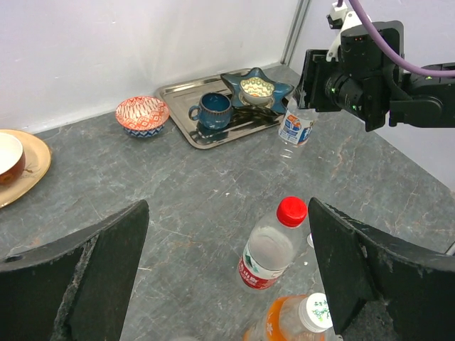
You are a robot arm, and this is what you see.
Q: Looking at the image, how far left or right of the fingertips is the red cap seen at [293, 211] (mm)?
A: Right: 69 millimetres
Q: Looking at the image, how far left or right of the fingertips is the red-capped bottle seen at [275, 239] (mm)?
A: Right: 54 millimetres
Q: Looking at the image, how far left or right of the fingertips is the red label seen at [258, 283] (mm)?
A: Right: 41 millimetres
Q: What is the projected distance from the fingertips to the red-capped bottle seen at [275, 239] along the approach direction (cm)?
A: 6.9 centimetres
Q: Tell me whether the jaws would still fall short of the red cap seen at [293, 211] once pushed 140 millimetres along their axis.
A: No
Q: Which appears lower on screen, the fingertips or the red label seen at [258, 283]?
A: The red label seen at [258, 283]
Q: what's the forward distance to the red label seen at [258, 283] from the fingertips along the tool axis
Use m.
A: 0.052 metres
